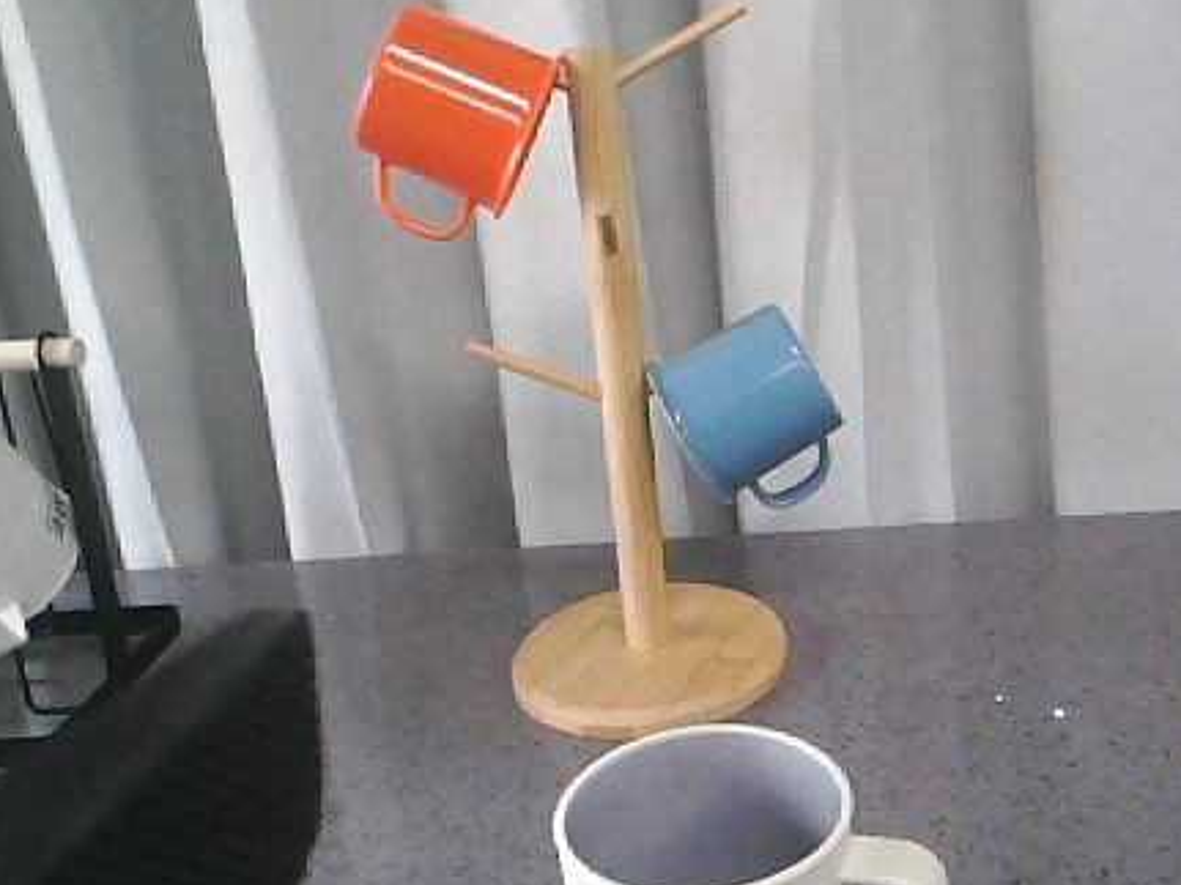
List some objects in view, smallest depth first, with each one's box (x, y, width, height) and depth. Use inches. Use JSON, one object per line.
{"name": "orange mug", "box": [353, 3, 209, 235], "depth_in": 22.2}
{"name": "blue mug", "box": [647, 304, 197, 203], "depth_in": 23.8}
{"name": "wooden mug tree", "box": [469, 3, 317, 737], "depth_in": 25.5}

